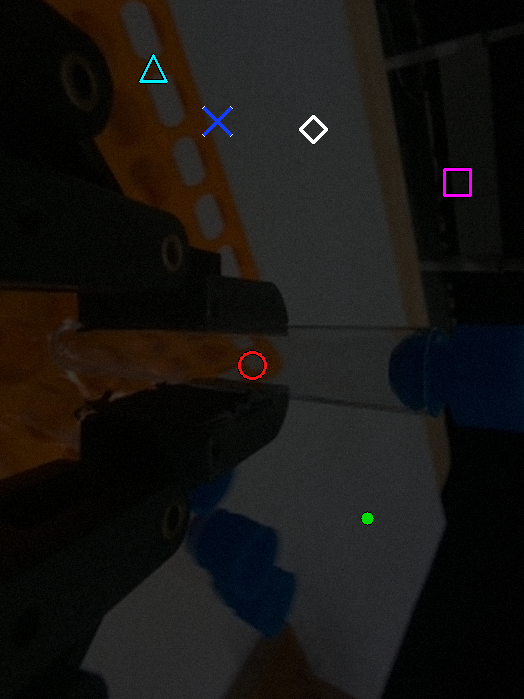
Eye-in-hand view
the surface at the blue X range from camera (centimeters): 24.6
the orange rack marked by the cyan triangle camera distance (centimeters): 15.6
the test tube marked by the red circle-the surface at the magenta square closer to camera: test tube marked by the red circle
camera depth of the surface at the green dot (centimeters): 45.6
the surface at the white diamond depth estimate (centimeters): 31.5
